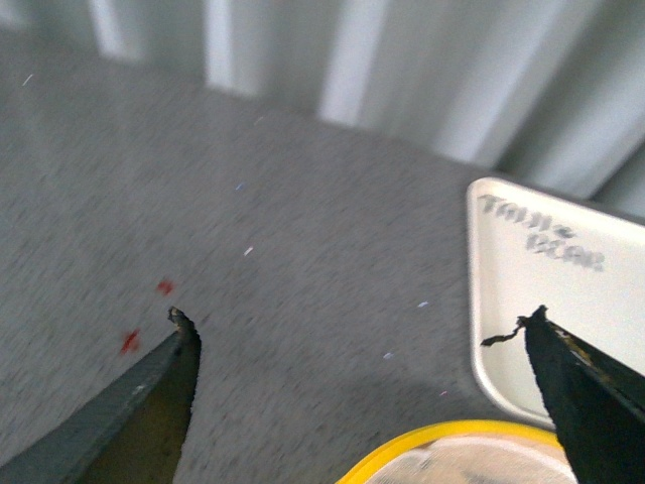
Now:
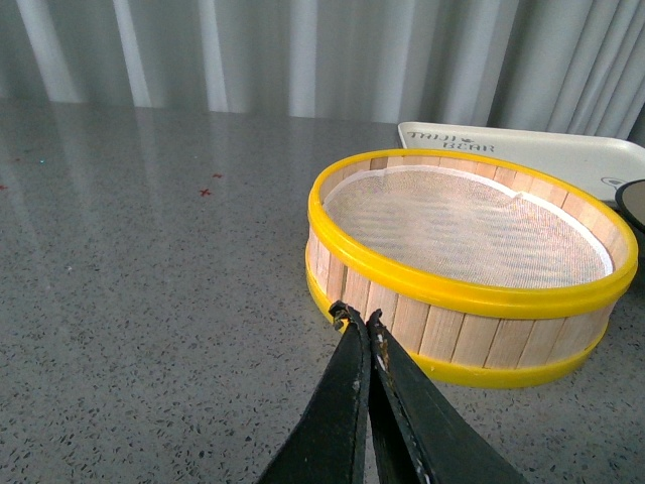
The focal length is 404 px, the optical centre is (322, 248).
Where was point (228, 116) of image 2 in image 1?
[233, 100]
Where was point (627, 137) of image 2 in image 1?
out of view
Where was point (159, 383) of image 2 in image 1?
out of view
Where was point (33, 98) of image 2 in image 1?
out of view
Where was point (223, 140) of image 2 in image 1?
[204, 164]
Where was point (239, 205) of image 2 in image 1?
hidden
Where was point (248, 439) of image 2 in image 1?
out of view
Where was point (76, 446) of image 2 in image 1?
out of view
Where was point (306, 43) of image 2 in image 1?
[366, 22]
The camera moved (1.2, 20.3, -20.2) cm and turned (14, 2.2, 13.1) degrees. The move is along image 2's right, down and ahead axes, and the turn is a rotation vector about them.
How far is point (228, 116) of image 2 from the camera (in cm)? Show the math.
Same point in image 1: (233, 100)
Lens distortion: small
With the camera's turn undone = (233, 100) rotated by (-14, -2.2, -13.1) degrees = (202, 227)
Disparity in y = 227 - 116 = 111 px
Pixels from centre = 227 - 248 = -21 px
Depth = (focal length * move down - pixels from centre * move ahead) / disparity = (404 * 20.3 - (-21) * (-20.2)) / 111 = (8201.2 - 424.2) / 111 = 7777 / 111 = 70.1 cm
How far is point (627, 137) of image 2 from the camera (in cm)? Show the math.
Same point in image 1: out of view, so can't triangulate
Estimated depth ~ 70.5 cm
